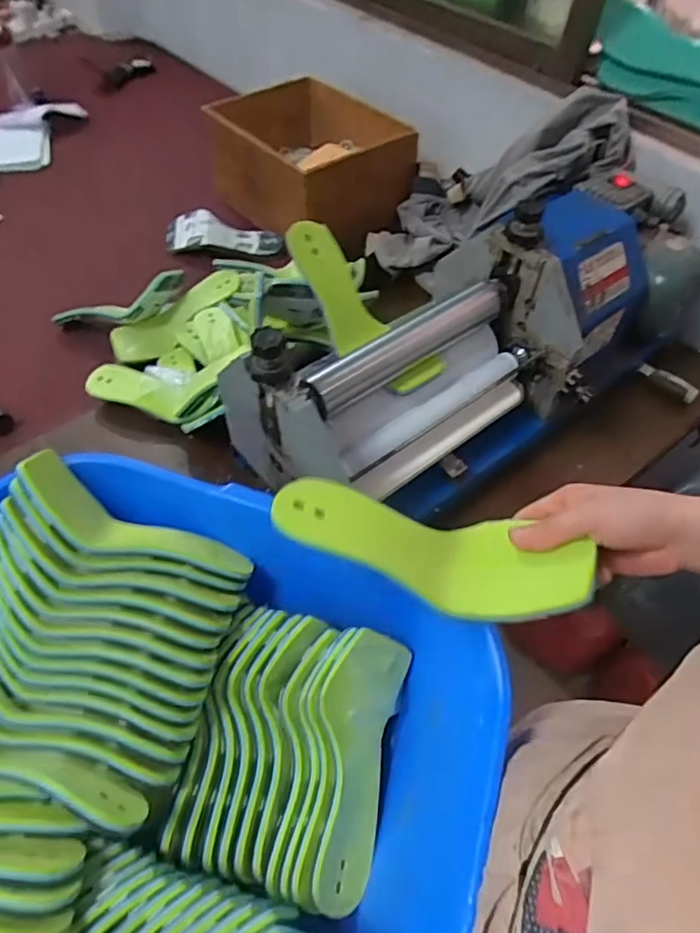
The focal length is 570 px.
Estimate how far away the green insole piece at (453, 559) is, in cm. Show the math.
Edges: (272, 521), (594, 590)
True span ≈ 23.2 cm
Apparent span = √((594 - 272)² + (590 - 521)²) = 329 px
Depth = focal length · true span / apparent span = 570 · 23.2 / 329 = 40.2 cm
